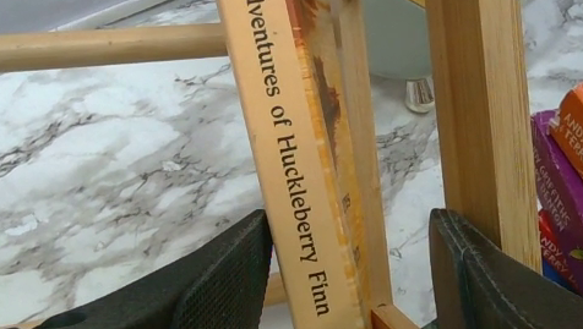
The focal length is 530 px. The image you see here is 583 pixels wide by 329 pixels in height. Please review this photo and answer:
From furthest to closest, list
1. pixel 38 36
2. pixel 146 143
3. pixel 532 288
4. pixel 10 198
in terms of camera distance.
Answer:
pixel 146 143 → pixel 10 198 → pixel 38 36 → pixel 532 288

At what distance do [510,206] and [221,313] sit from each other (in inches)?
2.77

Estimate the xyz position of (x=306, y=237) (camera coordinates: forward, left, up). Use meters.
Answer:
(0.135, -0.004, -0.018)

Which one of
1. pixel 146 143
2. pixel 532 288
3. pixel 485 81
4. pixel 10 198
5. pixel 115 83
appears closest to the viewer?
pixel 532 288

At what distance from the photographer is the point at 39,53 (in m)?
0.23

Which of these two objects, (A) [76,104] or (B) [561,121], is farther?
(A) [76,104]

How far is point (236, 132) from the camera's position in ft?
1.23

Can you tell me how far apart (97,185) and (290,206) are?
23.7 centimetres

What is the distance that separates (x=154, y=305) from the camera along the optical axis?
85 mm

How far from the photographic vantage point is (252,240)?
4.98 inches

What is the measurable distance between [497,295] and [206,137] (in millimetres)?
305

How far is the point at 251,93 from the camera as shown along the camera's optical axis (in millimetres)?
128

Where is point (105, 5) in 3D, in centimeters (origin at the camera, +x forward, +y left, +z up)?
(47.2, 15.4, 13.4)

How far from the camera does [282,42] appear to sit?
12.6cm

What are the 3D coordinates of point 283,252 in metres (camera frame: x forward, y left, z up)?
(0.136, 0.002, -0.022)

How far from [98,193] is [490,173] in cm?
26.9

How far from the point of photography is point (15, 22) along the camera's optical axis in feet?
1.42

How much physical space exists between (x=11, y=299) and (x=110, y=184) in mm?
81

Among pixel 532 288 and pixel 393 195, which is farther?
pixel 393 195

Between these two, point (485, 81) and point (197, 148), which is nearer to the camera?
point (485, 81)

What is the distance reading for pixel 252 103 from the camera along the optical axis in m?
0.13

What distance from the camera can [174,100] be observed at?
39.2 centimetres

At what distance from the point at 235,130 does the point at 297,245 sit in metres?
0.25
